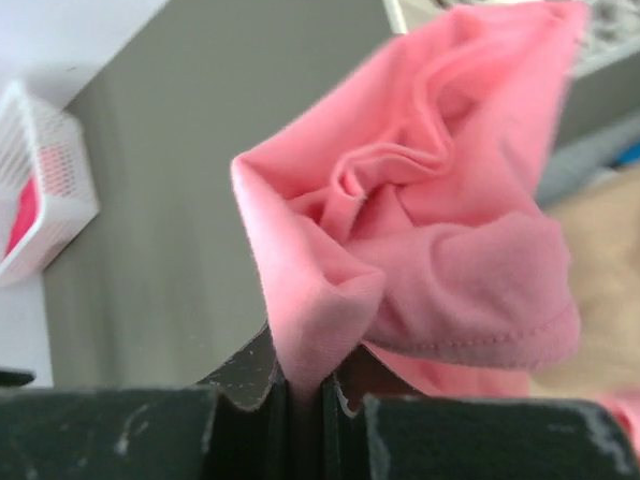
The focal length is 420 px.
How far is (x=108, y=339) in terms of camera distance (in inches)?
26.88

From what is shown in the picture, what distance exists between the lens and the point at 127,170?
66.0 centimetres

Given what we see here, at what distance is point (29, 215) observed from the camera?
77.8cm

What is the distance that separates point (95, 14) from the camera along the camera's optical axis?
0.601 meters

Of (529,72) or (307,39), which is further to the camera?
(307,39)

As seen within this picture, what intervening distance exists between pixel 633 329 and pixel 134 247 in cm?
61.7

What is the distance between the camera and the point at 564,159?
29.2 cm

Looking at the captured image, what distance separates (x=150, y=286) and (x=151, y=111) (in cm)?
25.9

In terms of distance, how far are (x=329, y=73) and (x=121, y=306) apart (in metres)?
0.481

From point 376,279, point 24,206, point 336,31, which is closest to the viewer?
point 376,279

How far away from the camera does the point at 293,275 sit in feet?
0.310

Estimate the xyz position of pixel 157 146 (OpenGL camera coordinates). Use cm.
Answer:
(-23.7, 13.6, -61.3)

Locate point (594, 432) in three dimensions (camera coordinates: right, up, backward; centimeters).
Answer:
(2.1, -1.5, -3.2)

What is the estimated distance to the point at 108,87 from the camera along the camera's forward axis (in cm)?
69.7

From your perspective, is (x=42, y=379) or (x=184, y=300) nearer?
(x=184, y=300)

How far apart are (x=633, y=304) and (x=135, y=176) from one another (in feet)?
2.071

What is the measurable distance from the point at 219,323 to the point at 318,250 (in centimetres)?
44.8

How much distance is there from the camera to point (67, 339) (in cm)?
76.9

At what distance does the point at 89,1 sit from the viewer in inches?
22.77

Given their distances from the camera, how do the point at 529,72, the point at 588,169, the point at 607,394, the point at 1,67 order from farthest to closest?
the point at 1,67 > the point at 588,169 > the point at 607,394 > the point at 529,72

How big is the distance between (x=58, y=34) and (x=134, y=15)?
11.8 centimetres

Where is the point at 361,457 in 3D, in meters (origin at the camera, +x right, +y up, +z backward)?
(0.004, -0.019, -0.036)
